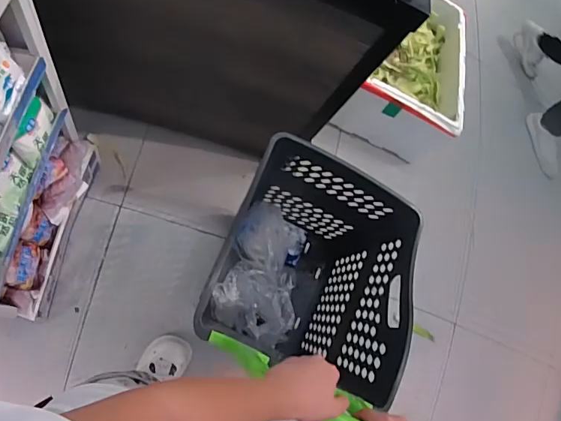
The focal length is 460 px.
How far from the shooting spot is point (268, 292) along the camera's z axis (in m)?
1.016

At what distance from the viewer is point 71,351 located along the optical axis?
1.164m

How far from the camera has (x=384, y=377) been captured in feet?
2.692

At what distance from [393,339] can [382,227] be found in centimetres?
30.8

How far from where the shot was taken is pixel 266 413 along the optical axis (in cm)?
39.9

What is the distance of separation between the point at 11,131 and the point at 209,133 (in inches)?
32.66

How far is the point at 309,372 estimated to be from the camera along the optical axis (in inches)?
19.17

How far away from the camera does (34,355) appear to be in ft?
3.649

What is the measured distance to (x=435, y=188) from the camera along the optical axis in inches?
65.55

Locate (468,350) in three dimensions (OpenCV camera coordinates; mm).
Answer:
(713, 459, 1550)

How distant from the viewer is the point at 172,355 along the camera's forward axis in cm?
117.7

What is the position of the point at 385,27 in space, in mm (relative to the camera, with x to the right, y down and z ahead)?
(202, -336, 781)

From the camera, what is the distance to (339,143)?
5.120 feet

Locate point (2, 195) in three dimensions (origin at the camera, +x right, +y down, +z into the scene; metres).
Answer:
(-0.570, -0.055, 0.843)
